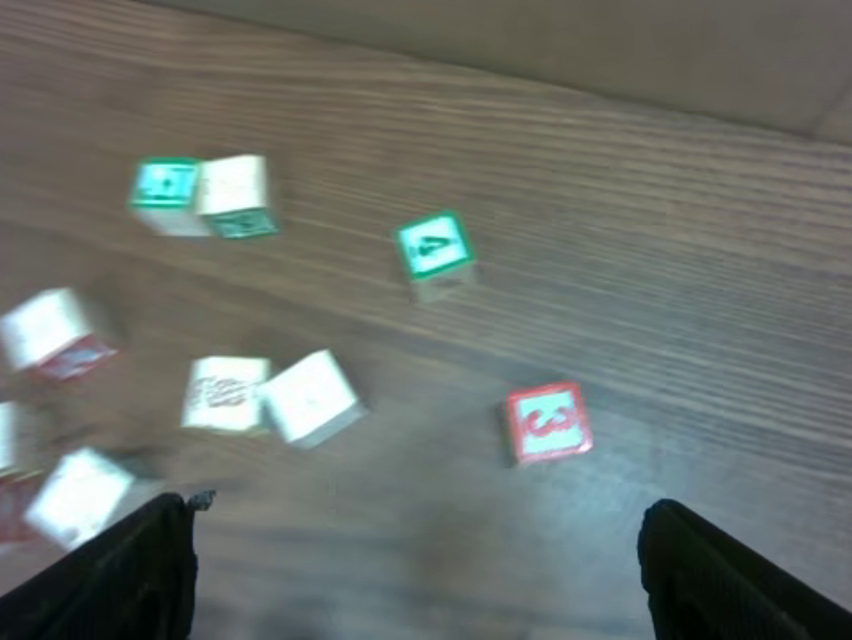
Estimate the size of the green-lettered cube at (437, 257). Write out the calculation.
True size ≈ 3.5 cm
Endpoints: (425, 219), (449, 290)
Apparent size = √((449 - 425)² + (290 - 219)²) = 75 px
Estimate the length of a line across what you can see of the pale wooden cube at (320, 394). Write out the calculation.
True size ≈ 3.5 cm
Endpoints: (275, 422), (346, 380)
Apparent size = √((346 - 275)² + (422 - 380)²) = 82 px
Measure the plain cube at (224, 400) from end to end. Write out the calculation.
True size ≈ 3.1 cm
Endpoints: (221, 429), (230, 358)
Apparent size = √((230 - 221)² + (429 - 358)²) = 72 px
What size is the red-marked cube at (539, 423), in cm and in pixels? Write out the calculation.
True size ≈ 3.2 cm
Endpoints: (509, 429), (586, 414)
Apparent size = √((586 - 509)² + (429 - 414)²) = 78 px
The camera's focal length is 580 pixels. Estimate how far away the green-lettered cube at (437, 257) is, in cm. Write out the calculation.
Distance = focal length · true size / apparent size = 580 · 3.5 / 75 = 27.1 cm
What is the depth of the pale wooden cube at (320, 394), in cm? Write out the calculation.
Distance = focal length · true size / apparent size = 580 · 3.5 / 82 = 24.8 cm
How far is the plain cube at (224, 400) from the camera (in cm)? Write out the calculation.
Distance = focal length · true size / apparent size = 580 · 3.1 / 72 = 25.0 cm
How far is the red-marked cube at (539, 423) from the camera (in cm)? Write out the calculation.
Distance = focal length · true size / apparent size = 580 · 3.2 / 78 = 23.8 cm
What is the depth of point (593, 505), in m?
0.253
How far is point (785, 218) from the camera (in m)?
0.288
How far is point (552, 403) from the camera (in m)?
0.238
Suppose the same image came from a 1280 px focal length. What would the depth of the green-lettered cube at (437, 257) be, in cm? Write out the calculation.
Distance = focal length · true size / apparent size = 1280 · 3.5 / 75 = 59.7 cm
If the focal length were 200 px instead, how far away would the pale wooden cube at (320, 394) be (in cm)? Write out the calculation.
Distance = focal length · true size / apparent size = 200 · 3.5 / 82 = 8.5 cm
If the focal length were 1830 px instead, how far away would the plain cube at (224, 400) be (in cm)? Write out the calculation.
Distance = focal length · true size / apparent size = 1830 · 3.1 / 72 = 78.8 cm
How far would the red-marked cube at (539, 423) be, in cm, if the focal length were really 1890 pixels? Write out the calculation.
Distance = focal length · true size / apparent size = 1890 · 3.2 / 78 = 77.5 cm
